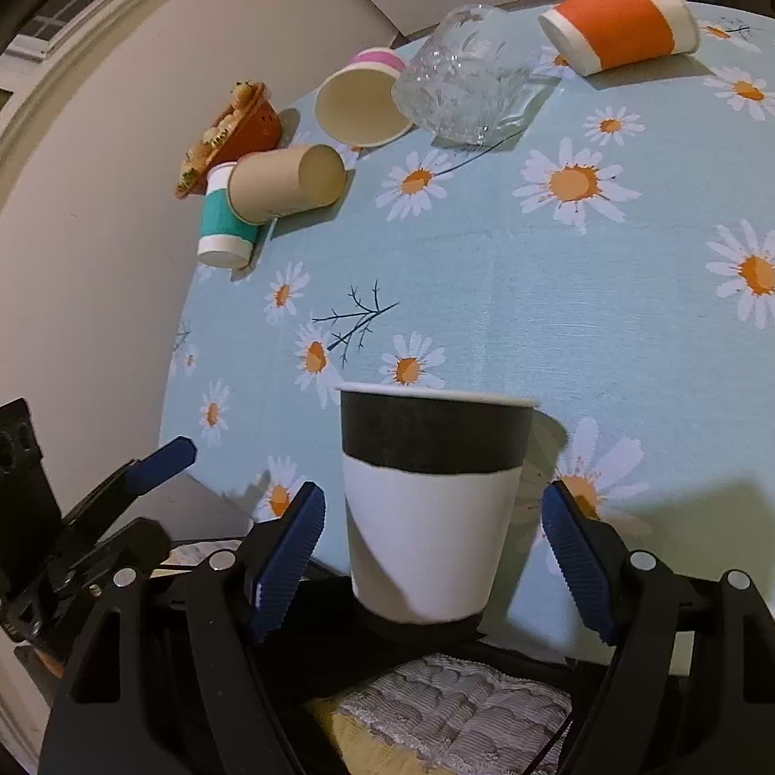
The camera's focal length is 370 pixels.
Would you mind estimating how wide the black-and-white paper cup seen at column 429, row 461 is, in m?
About 0.055 metres.
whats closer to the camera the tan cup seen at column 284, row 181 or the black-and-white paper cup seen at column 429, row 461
The black-and-white paper cup.
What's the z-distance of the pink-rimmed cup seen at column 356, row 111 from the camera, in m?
About 0.205 metres.
